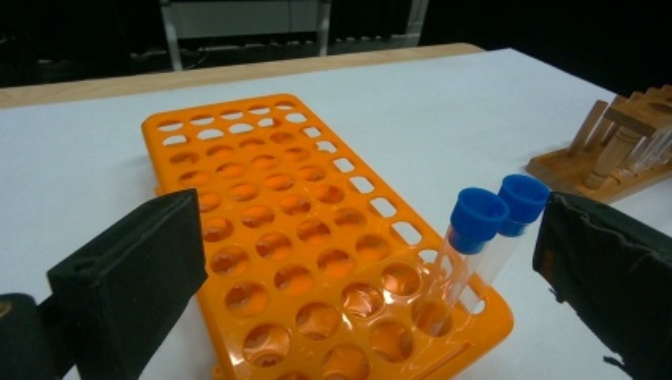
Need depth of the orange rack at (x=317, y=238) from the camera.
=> 18.5 centimetres
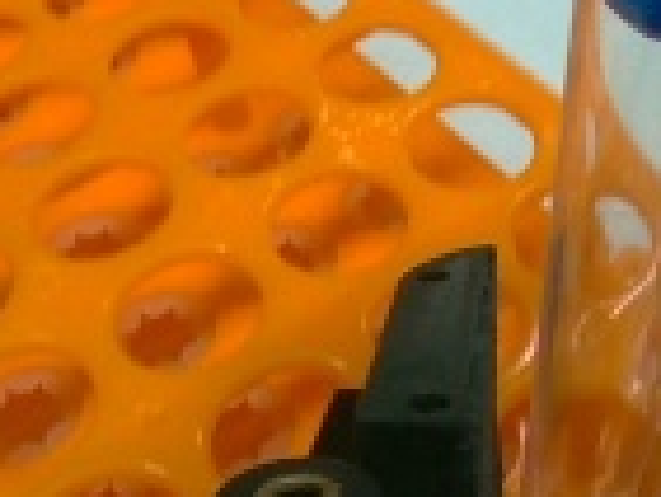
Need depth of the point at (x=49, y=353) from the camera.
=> 13.0 centimetres
